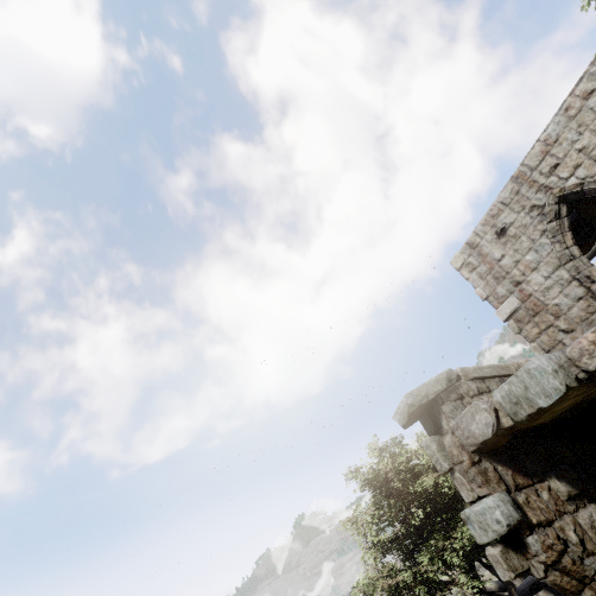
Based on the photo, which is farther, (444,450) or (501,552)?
(444,450)

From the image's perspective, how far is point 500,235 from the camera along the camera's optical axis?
33.8ft

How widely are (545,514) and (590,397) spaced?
5.35ft

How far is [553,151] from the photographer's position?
9.12 metres

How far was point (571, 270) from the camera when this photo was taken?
872 cm

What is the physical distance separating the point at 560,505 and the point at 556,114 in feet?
28.2

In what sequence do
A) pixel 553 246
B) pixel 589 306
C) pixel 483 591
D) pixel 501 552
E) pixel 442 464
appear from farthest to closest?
pixel 483 591, pixel 553 246, pixel 589 306, pixel 442 464, pixel 501 552

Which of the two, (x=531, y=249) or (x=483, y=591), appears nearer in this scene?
(x=531, y=249)

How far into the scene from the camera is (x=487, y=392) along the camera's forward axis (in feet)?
18.0

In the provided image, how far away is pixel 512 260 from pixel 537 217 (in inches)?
45.4

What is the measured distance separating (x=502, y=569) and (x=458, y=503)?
8.80 m

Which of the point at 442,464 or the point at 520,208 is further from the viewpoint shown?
the point at 520,208

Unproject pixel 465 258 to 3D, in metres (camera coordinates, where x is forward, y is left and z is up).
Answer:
(11.24, -4.90, 1.09)

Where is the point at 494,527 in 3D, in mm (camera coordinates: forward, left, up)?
(3958, -2129, -2505)

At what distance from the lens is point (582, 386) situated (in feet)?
12.8

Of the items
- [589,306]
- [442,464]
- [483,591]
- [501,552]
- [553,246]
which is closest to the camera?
[501,552]

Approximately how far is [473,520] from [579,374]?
2002mm

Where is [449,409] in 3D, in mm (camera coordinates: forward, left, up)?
(5018, -2032, -1515)

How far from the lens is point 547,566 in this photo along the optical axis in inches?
151

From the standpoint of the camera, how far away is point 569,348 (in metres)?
4.13

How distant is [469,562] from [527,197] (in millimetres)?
10212

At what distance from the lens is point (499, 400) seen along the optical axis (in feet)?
14.6

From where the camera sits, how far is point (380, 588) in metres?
10.3
